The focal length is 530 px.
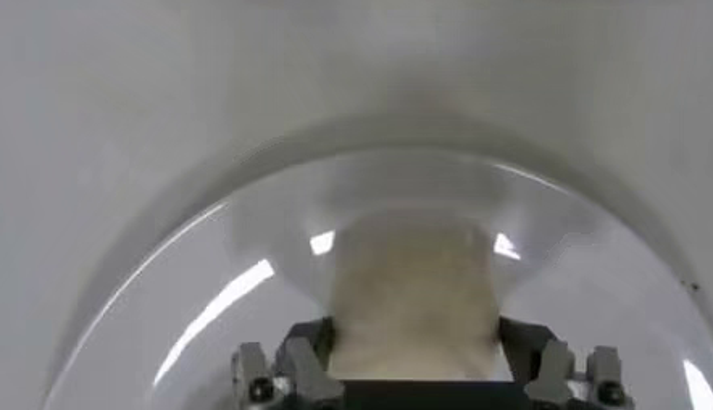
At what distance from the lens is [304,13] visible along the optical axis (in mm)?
252

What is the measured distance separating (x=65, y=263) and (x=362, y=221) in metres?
0.135

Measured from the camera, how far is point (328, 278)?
0.784ft

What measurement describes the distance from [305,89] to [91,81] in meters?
0.097

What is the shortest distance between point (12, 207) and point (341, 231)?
148mm

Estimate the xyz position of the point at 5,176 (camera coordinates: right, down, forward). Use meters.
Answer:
(-0.157, -0.013, 0.246)

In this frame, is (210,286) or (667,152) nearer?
(210,286)

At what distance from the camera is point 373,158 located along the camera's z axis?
0.742 ft

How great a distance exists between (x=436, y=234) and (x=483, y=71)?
8.4 cm

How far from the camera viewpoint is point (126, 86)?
24.9 centimetres

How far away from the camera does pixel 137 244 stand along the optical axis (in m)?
0.247

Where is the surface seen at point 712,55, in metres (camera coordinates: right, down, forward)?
(0.182, -0.076, 0.257)

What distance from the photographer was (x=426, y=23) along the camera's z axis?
25.3 centimetres

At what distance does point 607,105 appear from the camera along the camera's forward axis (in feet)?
0.835

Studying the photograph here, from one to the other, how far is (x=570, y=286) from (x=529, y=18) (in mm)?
132

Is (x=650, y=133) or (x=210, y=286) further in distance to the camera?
(x=650, y=133)

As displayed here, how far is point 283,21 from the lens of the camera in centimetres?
25.2

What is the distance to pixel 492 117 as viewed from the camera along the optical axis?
0.830 ft

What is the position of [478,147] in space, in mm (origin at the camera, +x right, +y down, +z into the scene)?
(59, -28, 252)
